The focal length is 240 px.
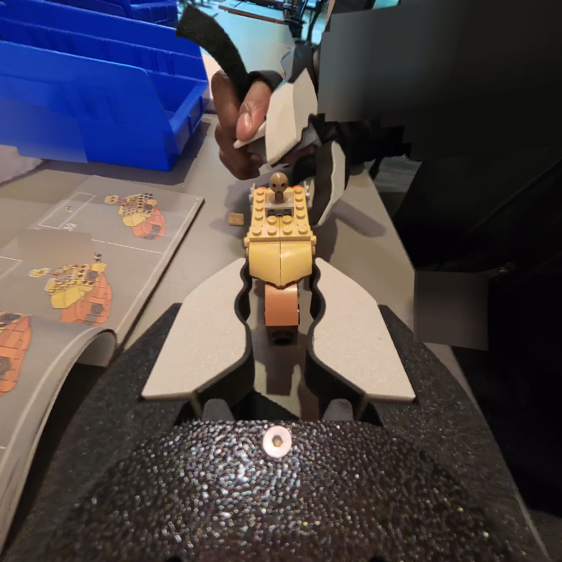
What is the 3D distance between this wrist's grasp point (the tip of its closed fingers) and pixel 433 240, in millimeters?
218

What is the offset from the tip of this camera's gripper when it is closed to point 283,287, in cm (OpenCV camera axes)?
(0.2, 1.4, -2.6)

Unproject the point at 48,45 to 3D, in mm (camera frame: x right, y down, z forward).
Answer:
(-336, -341, 341)

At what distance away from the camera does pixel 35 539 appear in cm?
4.0

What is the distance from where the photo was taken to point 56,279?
0.597ft

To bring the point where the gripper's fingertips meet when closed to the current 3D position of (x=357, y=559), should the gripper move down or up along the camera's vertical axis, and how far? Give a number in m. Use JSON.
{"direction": "down", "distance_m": 0.053}

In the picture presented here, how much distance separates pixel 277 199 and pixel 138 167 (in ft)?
0.838

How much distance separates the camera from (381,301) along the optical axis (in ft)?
0.731

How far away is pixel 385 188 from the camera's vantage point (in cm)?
192.5

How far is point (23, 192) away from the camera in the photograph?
0.238 metres

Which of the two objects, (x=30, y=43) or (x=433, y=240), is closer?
(x=433, y=240)

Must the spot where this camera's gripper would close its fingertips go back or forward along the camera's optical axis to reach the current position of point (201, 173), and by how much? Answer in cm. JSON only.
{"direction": "forward", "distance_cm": 16.4}

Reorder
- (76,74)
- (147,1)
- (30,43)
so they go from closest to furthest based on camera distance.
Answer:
(76,74), (30,43), (147,1)

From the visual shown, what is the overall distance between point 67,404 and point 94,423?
0.123m

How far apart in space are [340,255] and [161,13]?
0.686m

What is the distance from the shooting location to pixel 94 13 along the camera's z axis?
0.320 m

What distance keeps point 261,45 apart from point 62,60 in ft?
4.523

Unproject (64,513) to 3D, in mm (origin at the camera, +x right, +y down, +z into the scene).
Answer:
(-39, 42, 43)

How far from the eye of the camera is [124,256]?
206 mm

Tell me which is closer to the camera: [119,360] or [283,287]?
[119,360]

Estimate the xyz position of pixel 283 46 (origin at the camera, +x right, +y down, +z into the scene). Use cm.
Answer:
(1.4, -127.4, 128.4)

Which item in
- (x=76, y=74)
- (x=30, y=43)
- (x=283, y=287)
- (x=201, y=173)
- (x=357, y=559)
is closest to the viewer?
(x=357, y=559)

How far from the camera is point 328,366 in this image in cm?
6.8

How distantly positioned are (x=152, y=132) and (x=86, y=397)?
0.257m

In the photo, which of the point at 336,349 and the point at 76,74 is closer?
the point at 336,349

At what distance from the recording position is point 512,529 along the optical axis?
4.1 centimetres

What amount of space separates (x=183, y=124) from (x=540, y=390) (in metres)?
0.426
